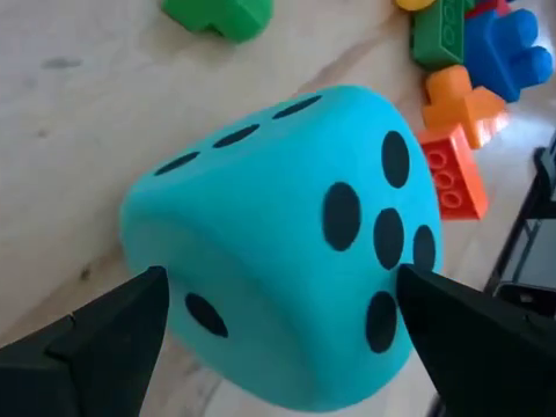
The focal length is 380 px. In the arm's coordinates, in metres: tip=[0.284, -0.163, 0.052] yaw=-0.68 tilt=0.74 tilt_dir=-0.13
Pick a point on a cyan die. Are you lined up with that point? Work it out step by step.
Cyan die: at (277, 244)
Spot straight below the gripper: (279, 277)
Error right in the image ≈ -0.018 m
Error up in the image ≈ 0.011 m
Image right, in the arm's axes = (cos(yaw), sin(yaw)) = (cos(-0.68), sin(-0.68)) = (0.778, -0.629)
Image up, in the arm's axes = (-sin(yaw), cos(yaw)) = (0.629, 0.778)
Move = error right · image right + error up · image up = -0.018 · (0.778, -0.629) + 0.011 · (0.629, 0.778) = (-0.007, 0.020) m
Goal = tip + move = (0.284, -0.163) + (-0.007, 0.020) = (0.277, -0.143) m
Distance to move = √((-0.007)² + 0.020²) = 0.021 m
Lined up (within 0.02 m)? 0.021 ≥ 0.02, so no
